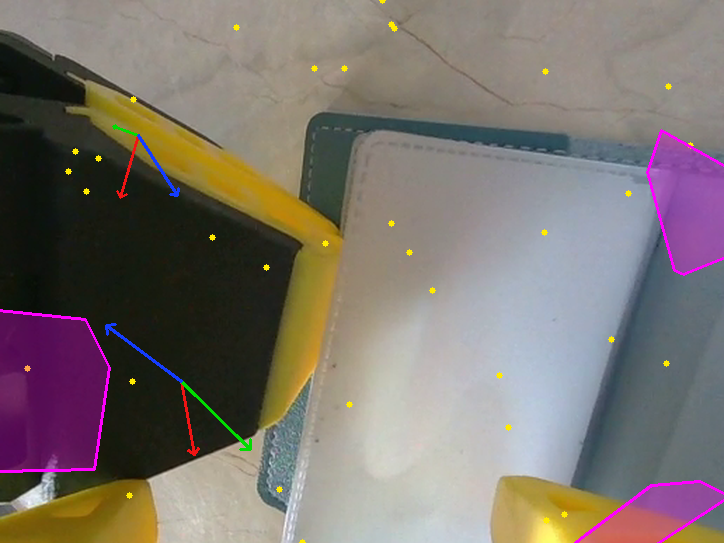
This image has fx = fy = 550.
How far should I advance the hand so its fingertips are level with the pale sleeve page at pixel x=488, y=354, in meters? 0.030
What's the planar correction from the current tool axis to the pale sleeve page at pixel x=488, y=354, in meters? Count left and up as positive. [-0.035, 0.012]
